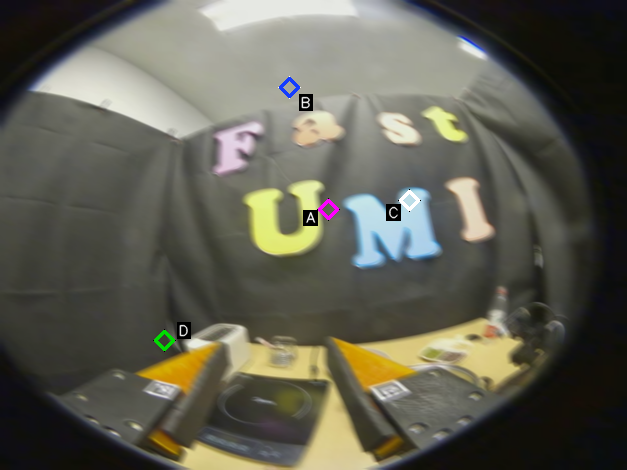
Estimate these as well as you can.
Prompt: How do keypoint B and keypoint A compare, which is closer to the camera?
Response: Keypoint A

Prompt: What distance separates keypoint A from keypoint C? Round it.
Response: ~36 cm

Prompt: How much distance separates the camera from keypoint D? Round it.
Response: ~73 cm

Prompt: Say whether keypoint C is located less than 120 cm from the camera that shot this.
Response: Yes

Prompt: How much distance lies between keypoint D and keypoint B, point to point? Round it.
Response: ~287 cm

